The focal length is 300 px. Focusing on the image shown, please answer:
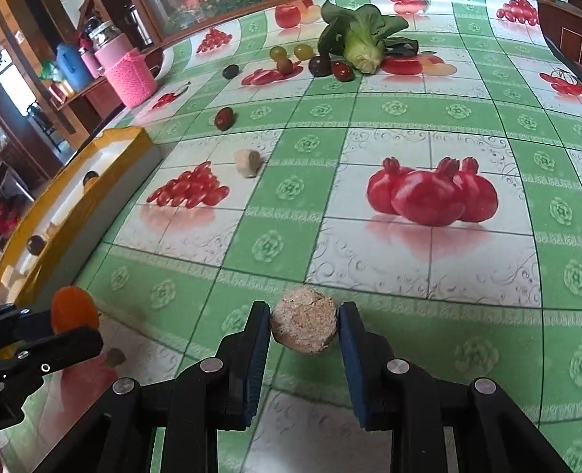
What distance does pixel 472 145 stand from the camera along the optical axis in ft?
0.60

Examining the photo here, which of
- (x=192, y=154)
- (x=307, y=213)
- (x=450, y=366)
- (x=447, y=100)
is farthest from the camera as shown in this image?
(x=192, y=154)

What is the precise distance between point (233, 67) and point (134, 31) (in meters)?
1.42

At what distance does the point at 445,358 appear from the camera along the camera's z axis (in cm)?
11.5

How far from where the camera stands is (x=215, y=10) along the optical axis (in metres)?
1.01

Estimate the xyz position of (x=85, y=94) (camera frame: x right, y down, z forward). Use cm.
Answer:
(-124.5, -84.2, 129.6)

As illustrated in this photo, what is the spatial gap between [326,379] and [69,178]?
1.420ft

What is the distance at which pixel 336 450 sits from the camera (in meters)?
0.10

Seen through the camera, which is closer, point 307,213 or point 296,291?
point 296,291

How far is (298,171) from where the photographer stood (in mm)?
215

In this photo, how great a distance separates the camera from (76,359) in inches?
4.53

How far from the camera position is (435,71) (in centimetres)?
25.6

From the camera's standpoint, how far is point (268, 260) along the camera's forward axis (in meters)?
0.18

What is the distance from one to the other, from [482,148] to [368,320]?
0.506 feet

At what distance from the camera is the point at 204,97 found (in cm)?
36.6

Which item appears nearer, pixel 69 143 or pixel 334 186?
pixel 334 186

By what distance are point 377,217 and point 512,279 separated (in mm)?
88

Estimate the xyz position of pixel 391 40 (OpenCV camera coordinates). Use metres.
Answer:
(0.114, -0.227, 0.271)

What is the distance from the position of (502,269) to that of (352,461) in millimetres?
122

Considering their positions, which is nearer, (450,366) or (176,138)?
(450,366)

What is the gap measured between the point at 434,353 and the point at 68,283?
0.978ft

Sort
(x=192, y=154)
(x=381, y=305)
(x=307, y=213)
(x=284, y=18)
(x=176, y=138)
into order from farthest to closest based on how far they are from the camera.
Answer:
1. (x=284, y=18)
2. (x=176, y=138)
3. (x=192, y=154)
4. (x=307, y=213)
5. (x=381, y=305)

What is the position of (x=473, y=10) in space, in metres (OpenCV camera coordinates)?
(0.279, -0.350, 0.285)
